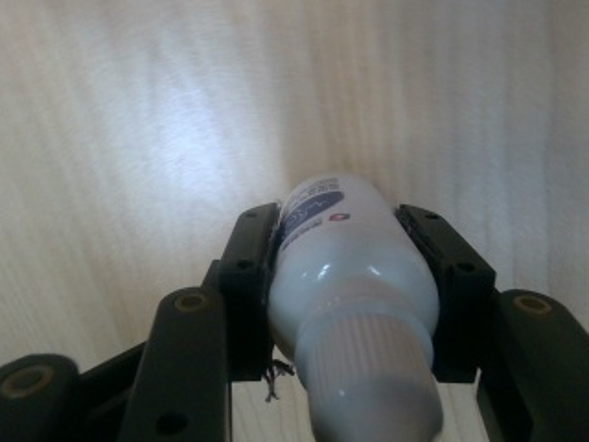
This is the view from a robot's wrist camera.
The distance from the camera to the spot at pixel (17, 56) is 12.0 centimeters.
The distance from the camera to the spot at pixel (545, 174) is 12.6 centimeters.
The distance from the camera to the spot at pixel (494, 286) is 7.4 centimeters.
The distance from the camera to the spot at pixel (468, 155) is 12.5 centimeters.
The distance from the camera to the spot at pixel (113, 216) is 13.7 centimeters.
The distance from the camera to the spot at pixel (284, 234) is 8.9 centimeters.
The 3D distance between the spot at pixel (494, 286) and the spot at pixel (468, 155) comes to 6.3 centimeters.
